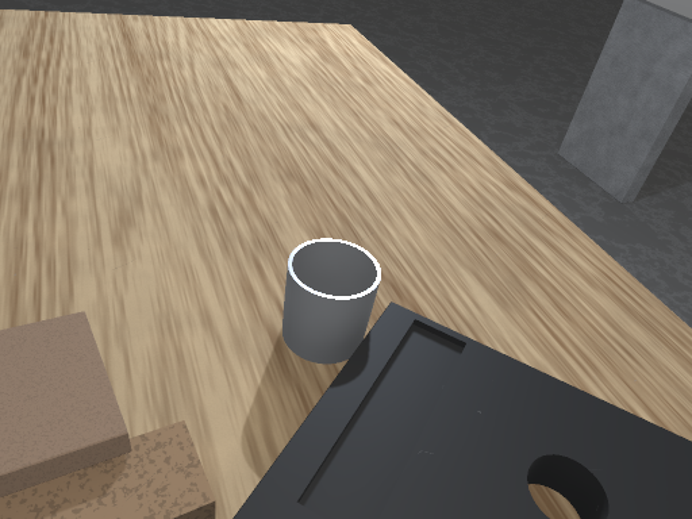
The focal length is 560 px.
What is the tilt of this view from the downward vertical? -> 52°
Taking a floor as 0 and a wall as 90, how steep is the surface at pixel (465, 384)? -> 0°
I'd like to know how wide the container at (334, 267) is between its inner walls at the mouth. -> 4.7 centimeters
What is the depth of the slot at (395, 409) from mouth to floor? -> 0.4 centimeters
